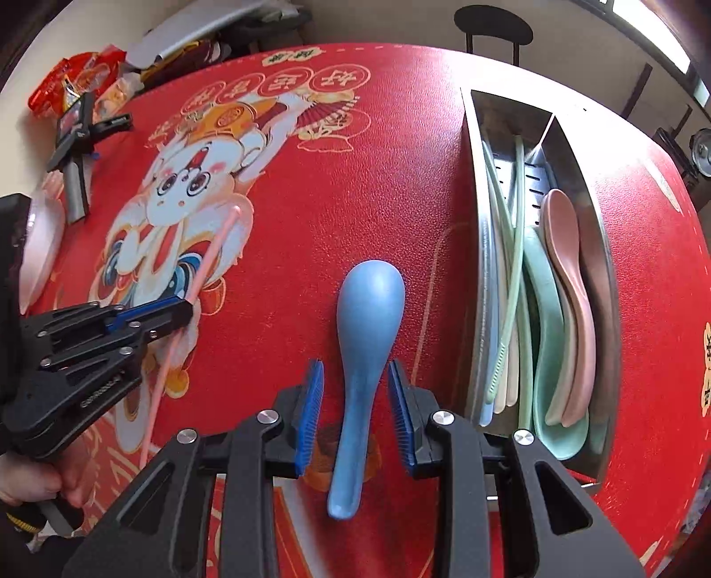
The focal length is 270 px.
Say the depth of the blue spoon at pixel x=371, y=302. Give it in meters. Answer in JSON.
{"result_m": 0.138}
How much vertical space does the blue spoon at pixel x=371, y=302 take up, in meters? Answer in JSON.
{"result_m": 0.022}
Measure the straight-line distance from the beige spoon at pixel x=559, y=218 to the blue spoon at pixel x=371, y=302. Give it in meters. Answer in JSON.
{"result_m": 0.136}
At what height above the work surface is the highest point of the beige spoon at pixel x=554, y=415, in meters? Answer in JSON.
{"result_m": 0.027}
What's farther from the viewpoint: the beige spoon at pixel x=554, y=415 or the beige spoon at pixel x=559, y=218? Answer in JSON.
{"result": "beige spoon at pixel x=559, y=218"}
